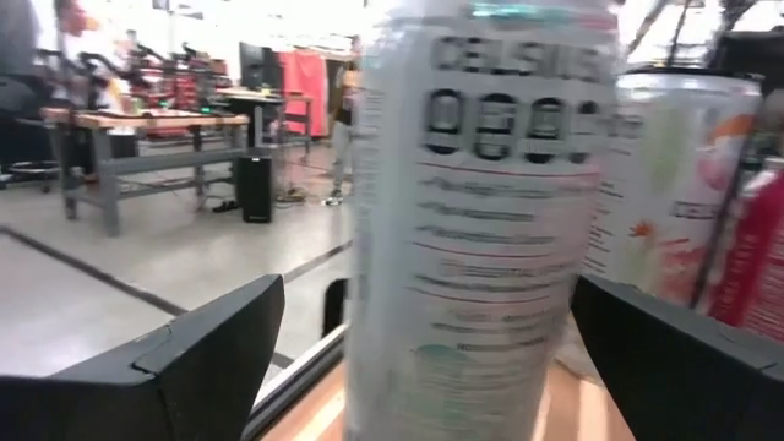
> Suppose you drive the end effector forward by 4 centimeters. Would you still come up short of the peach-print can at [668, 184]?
Yes
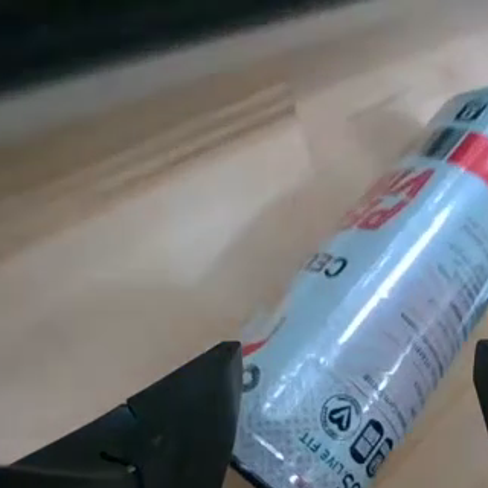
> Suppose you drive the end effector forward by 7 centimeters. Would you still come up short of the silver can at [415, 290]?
No
